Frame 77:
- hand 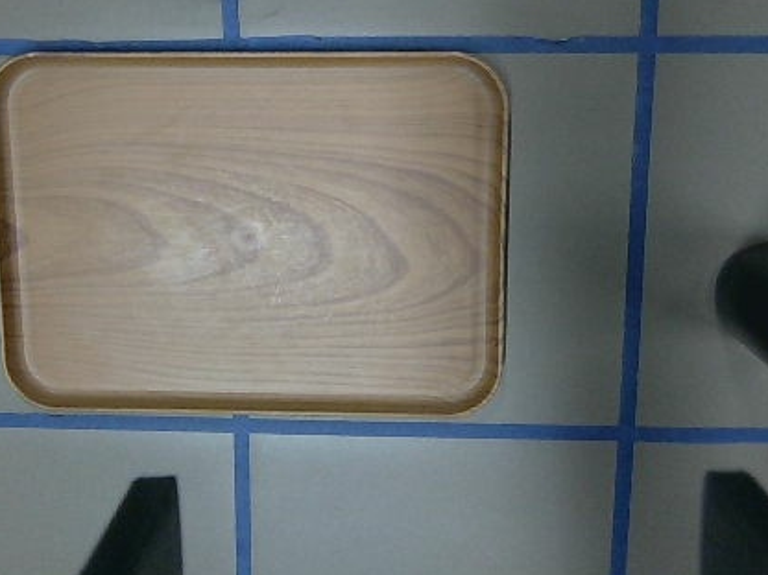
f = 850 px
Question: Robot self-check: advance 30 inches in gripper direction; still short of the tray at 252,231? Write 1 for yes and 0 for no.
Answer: 0

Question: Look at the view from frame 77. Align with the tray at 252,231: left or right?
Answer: Left.

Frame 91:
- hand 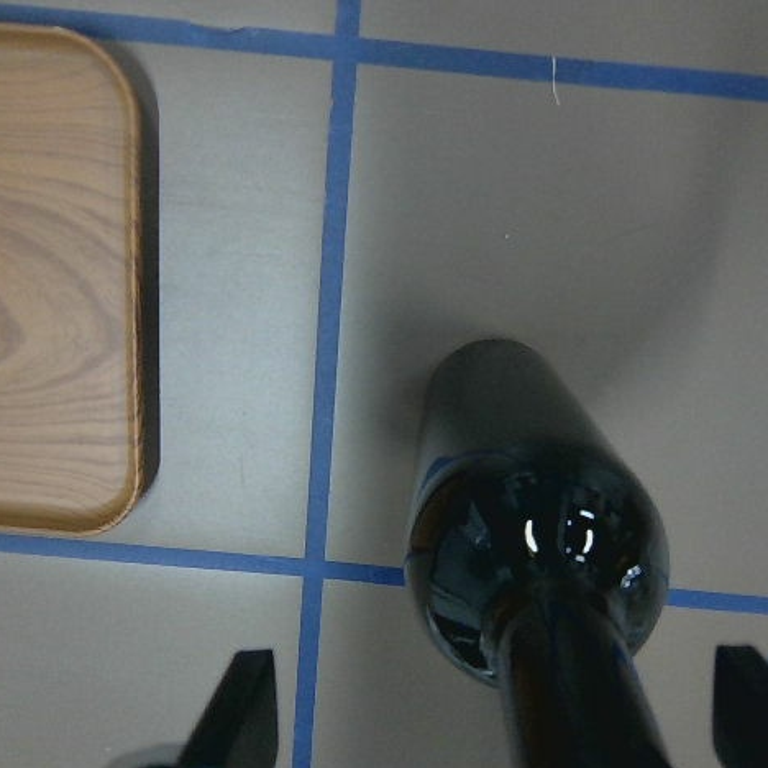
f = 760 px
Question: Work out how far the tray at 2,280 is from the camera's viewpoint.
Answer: 13.3 inches.

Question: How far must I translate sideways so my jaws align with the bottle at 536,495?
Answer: Right by 0.5 inches.

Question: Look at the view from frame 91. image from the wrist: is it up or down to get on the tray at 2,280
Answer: Up.

